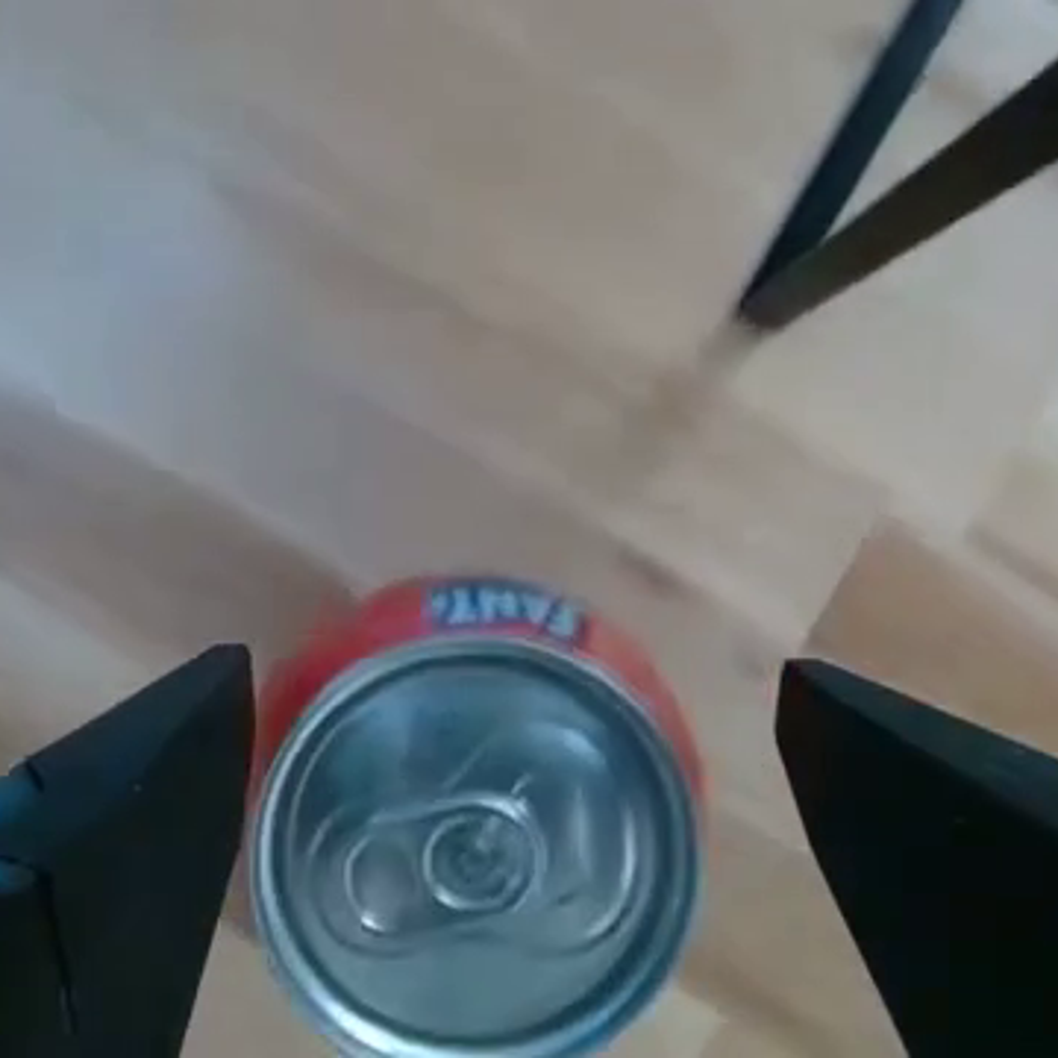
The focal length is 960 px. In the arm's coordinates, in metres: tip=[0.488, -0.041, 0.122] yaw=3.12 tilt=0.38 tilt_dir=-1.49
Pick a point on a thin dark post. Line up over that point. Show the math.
Thin dark post: at (918, 204)
Spot straight below the gripper: (510, 617)
Error right in the image ≈ 0.064 m
Error up in the image ≈ 0.073 m
Image right, in the arm's axes = (cos(yaw), sin(yaw)) = (cos(3.12), sin(3.12)) = (-1.000, 0.022)
Image up, in the arm's axes = (-sin(yaw), cos(yaw)) = (-0.022, -1.000)
Move = error right * image right + error up * image up = 0.064 * (-1.000, 0.022) + 0.073 * (-0.022, -1.000) = (-0.066, -0.072) m
Goal = tip + move = (0.488, -0.041) + (-0.066, -0.072) = (0.422, -0.113) m
Length of the move = sqrt((-0.066)^2 + (-0.072)^2) = 0.098 m
Lined up before the move (within 0.02 m)? 0.098 >= 0.02, so no
